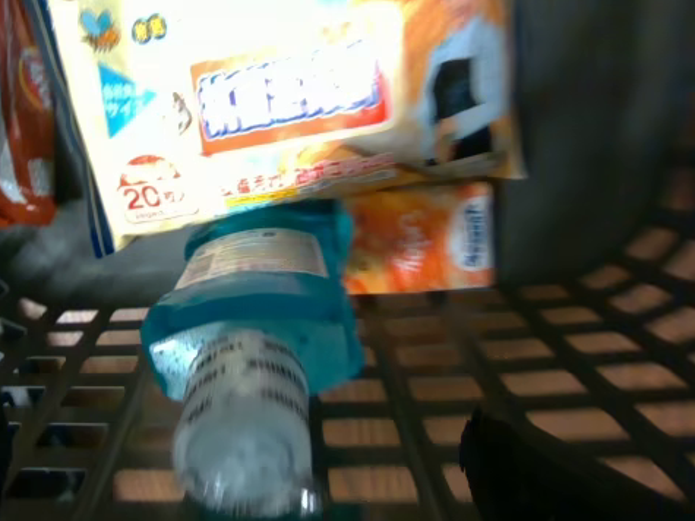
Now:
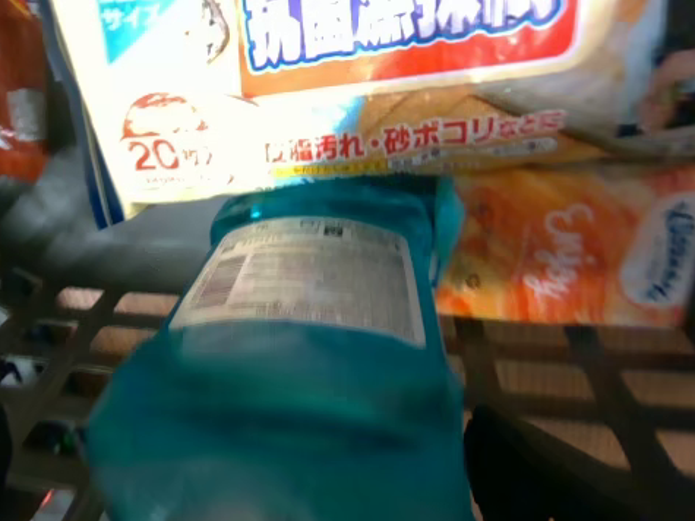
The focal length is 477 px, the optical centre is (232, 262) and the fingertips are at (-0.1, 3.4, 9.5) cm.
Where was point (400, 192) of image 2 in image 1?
[310, 213]
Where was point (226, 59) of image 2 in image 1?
[190, 132]
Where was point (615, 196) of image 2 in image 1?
[436, 203]
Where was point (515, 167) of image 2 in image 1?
[376, 190]
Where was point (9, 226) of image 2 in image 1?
[15, 268]
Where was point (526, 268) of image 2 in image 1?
[392, 253]
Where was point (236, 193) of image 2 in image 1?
[200, 222]
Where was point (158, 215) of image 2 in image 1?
[141, 248]
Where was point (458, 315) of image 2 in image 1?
[358, 293]
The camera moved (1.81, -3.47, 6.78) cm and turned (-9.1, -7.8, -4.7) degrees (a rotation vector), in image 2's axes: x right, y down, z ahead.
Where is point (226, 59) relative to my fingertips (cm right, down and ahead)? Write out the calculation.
Match in image 1: (190, 132)
Lens distortion: small
Without the rotation = (190, 132) rotated by (9.1, 7.8, 4.7) degrees = (269, 46)
Shift in x = 269 − 226 = 43 px
Pixels from centre = 269 − 232 = 37 px
Depth = (focal length × move right − pixels from centre × move ahead) ÷ shift = (477 × 1.81 − 37 × 6.78) ÷ 43 = (863.37 − 250.86) ÷ 43 = 612.51 ÷ 43 = 14.2 cm
Right of the camera = (x − centre x) × depth ÷ focal length = (226 − 232) × 14.2 ÷ 477 = -0.2 cm
Down from the camera = (y − centre y) × depth ÷ focal length = (59 − 262) × 14.2 ÷ 477 = -6.0 cm
Offset = (right, down, depth) − fingertips = (-0.2, -6.0, 14.2) − (-0.1, 3.4, 9.5) = (-0.1, -9.4, 4.7) cm
Between the fingers? no
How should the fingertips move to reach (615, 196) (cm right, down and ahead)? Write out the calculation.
Match in image 1: (436, 203)
Lens distortion: small
Without the rotation = (436, 203) rotated by (9.1, 7.8, 4.7) degrees = (534, 138)
Shift in x = 534 − 615 = -81 px
Pixels from centre = 534 − 232 = 302 px
Depth = (focal length × move right − pixels from centre × move ahead) ÷ shift = (477 × 1.81 − 302 × 6.78) ÷ (-81) = (863.37 − 2047.56) ÷ (-81) = -1184.19 ÷ (-81) = 14.6 cm
Right of the camera ≈ 11.9 cm
Down from the camera ≈ -2.0 cm
Offset = (right, down, depth) − fingertips = (11.9, -2.0, 14.6) − (-0.1, 3.4, 9.5) = (12.0, -5.4, 5.1) cm
Between the fingers? no
